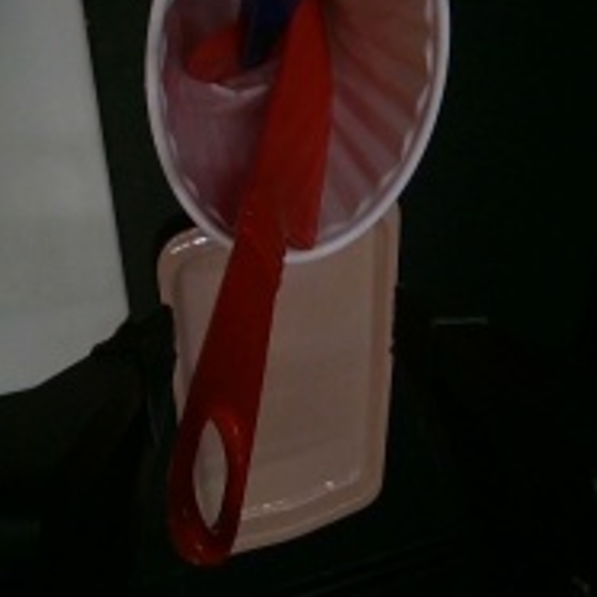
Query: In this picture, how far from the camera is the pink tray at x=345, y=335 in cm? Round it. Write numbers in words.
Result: thirty-seven centimetres
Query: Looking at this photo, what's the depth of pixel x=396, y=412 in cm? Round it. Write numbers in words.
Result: forty-two centimetres
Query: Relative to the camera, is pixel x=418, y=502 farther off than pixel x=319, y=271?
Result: yes
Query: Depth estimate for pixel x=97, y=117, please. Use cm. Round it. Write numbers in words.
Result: twenty-five centimetres
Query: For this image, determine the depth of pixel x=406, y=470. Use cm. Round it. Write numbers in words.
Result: forty-five centimetres
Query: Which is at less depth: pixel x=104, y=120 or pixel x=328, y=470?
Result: pixel x=104, y=120
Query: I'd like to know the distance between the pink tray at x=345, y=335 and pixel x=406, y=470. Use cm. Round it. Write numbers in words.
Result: fourteen centimetres
